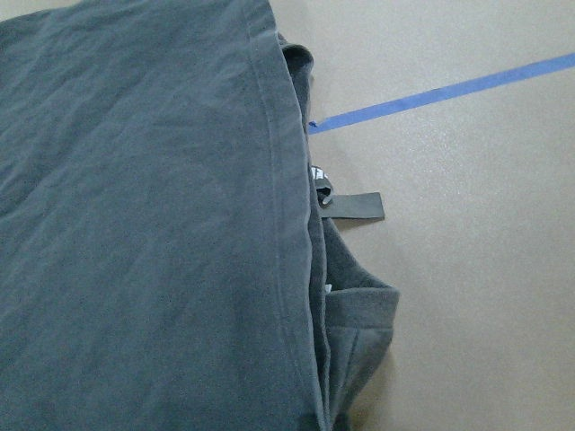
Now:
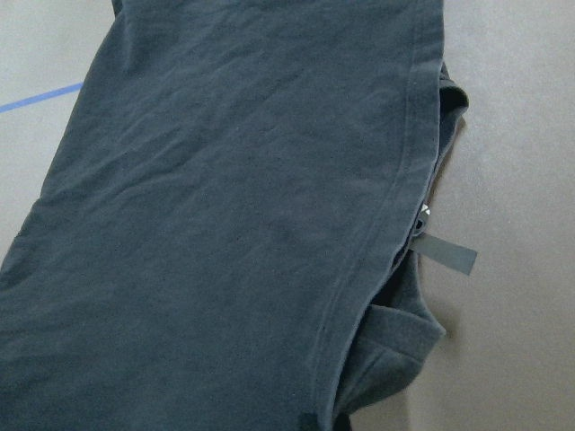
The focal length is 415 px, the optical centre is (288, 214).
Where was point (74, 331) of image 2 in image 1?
out of view
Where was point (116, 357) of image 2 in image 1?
out of view
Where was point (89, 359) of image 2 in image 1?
out of view
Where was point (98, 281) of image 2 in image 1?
out of view
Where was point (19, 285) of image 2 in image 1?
out of view
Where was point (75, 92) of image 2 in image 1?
out of view
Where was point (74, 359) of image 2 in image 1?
out of view
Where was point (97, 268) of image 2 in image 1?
out of view
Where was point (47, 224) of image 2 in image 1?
out of view
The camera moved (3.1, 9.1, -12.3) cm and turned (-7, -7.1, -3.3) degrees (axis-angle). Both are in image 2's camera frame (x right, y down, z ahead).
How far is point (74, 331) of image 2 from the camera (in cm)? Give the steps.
In image 1: out of view, so can't triangulate
Estimated depth ~ 28.7 cm
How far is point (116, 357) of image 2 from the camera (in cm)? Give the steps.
In image 1: out of view, so can't triangulate
Estimated depth ~ 26.8 cm
